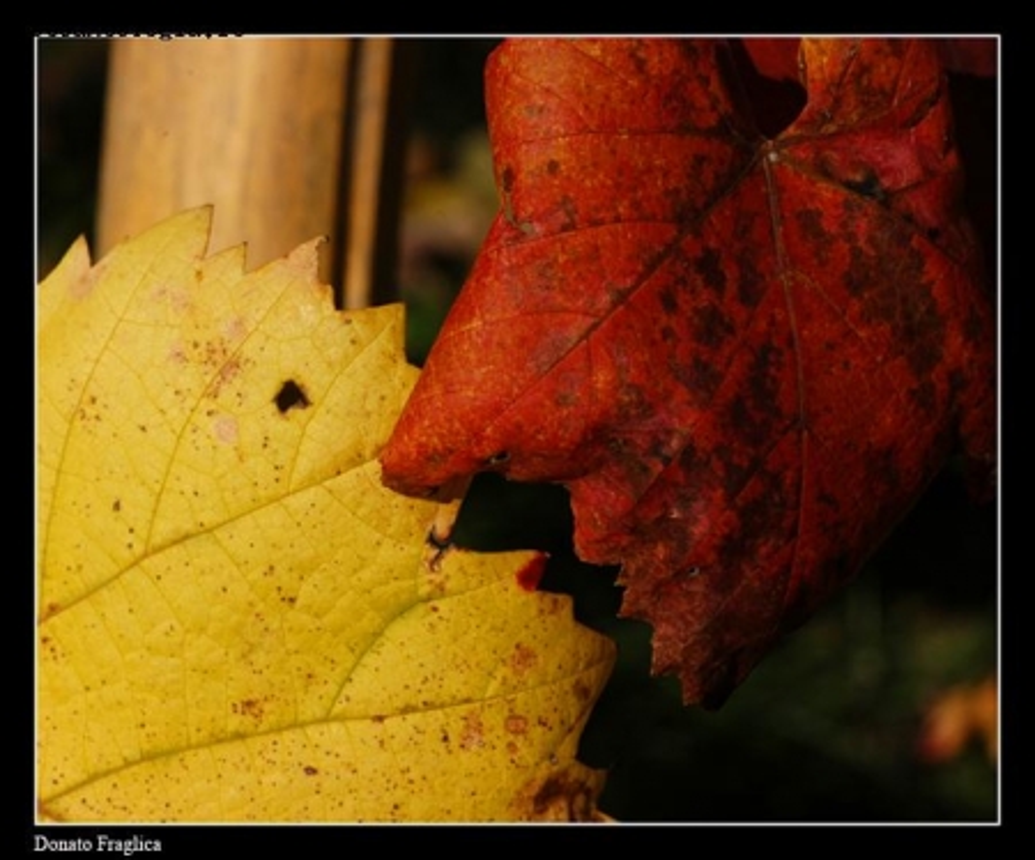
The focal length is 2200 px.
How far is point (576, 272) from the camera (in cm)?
29.7
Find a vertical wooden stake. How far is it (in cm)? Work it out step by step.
Location: (226, 139)
Endpoints: (104, 141), (343, 139)
Span in pixels = sqrt((343 - 104)**2 + (141 - 139)**2) = 239 px
True span ~ 4.1 cm
Depth = focal length * true span / span in pixels = 2200 * 4.1 / 239 = 37.7 cm
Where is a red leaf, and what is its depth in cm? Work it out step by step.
Location: (714, 325)
Endpoints: (686, 697), (723, 44)
Span in pixels = sqrt((723 - 686)**2 + (697 - 44)**2) = 654 px
True span ~ 9.2 cm
Depth = focal length * true span / span in pixels = 2200 * 9.2 / 654 = 30.9 cm
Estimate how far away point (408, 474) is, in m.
0.300
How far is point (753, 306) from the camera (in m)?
0.309
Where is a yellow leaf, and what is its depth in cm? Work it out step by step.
Location: (272, 571)
Endpoints: (60, 267), (447, 819)
Span in pixels = sqrt((447 - 60)**2 + (819 - 267)**2) = 674 px
True span ~ 9.6 cm
Depth = focal length * true span / span in pixels = 2200 * 9.6 / 674 = 31.3 cm
